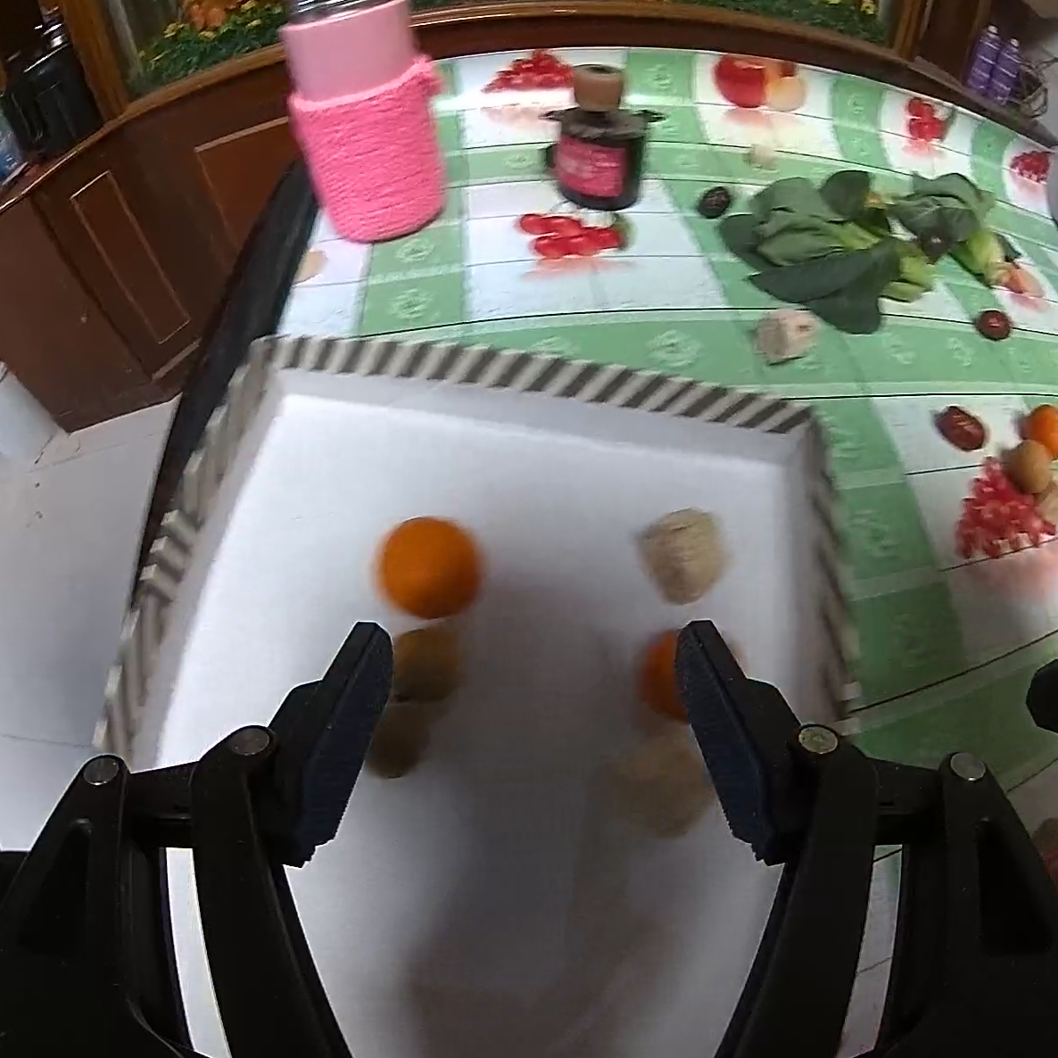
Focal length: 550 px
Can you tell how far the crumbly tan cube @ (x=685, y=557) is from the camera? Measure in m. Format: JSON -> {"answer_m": 0.169}
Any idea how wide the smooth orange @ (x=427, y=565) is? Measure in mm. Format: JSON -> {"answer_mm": 32}
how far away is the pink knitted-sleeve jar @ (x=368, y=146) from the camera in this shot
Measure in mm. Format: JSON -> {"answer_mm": 242}
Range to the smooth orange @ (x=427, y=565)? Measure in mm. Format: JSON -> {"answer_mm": 161}
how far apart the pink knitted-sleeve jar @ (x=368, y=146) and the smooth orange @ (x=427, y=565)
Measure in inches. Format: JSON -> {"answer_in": 8.9}
